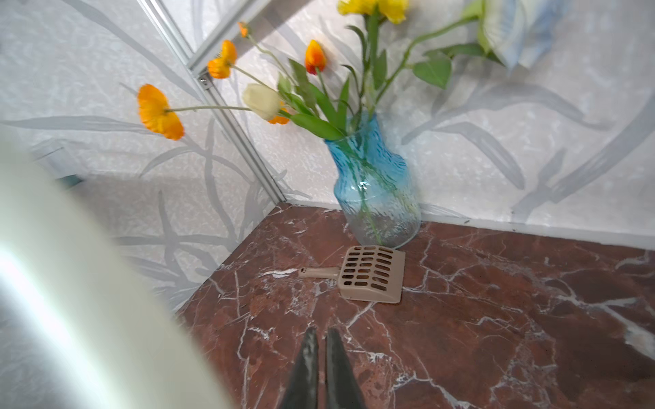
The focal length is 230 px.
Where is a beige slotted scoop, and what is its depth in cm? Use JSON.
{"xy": [369, 274], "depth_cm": 34.5}
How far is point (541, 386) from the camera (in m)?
0.20
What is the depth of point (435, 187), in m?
0.39
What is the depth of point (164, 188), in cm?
55.4
